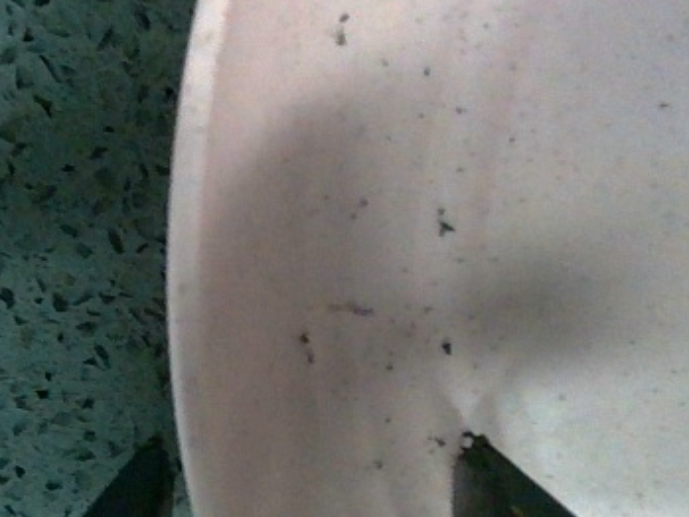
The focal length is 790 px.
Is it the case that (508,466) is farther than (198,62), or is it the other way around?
(508,466)

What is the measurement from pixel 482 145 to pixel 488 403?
34mm

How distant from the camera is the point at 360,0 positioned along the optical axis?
90mm

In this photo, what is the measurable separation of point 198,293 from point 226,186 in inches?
0.44

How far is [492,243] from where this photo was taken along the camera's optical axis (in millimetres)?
105

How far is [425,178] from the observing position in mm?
100

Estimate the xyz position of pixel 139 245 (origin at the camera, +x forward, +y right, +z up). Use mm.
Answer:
(98, -26, 2)

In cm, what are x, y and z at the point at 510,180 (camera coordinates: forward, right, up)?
(10.4, 2.1, 1.0)

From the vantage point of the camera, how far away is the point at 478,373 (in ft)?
0.35

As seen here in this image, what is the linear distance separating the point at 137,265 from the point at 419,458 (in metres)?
0.05

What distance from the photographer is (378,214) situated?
9.9cm

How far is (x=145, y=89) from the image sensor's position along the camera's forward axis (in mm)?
95

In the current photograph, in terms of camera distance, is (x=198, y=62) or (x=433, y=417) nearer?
(x=198, y=62)

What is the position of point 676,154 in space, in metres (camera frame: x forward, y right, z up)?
(0.107, 0.042, 0.013)

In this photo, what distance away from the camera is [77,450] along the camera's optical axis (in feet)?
0.33

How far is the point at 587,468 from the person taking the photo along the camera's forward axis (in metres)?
0.11

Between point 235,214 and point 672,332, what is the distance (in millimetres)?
64

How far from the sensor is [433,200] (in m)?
0.10

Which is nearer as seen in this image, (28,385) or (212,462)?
(212,462)

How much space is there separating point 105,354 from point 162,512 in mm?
25
